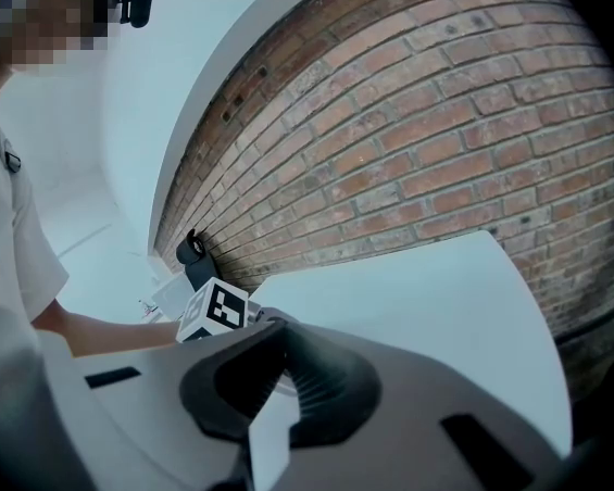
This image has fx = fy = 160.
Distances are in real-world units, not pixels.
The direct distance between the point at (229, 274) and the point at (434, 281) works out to 993 mm.
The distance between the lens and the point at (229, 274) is 947 mm.
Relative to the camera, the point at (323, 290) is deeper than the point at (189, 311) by 302 mm.
